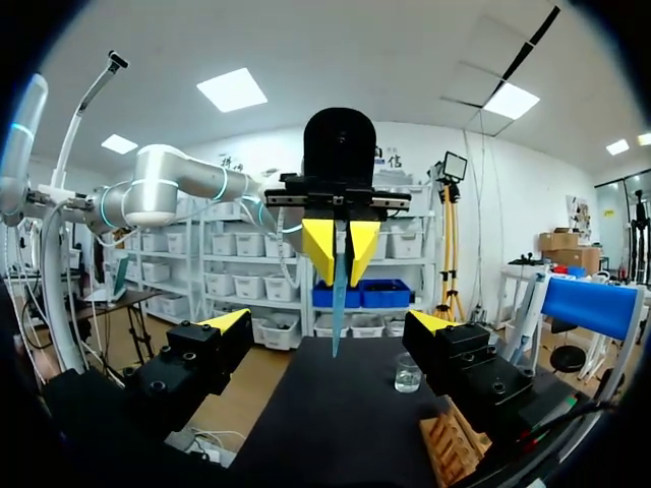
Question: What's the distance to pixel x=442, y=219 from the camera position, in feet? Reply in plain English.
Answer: About 5.7 ft from the camera.

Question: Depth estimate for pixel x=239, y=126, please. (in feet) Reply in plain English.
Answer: Its depth is about 8.0 ft.

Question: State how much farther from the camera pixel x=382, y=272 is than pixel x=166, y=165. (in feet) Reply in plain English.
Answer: Estimated 6.5 ft.

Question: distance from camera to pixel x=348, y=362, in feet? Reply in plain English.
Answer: About 1.8 ft from the camera.

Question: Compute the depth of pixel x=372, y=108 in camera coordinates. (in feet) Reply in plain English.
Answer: I'd estimate 7.0 ft.

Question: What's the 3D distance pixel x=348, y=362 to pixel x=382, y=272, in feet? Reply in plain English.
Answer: About 6.2 ft apart.

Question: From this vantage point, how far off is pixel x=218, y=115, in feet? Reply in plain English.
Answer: Pixel x=218, y=115 sits about 6.9 ft away.

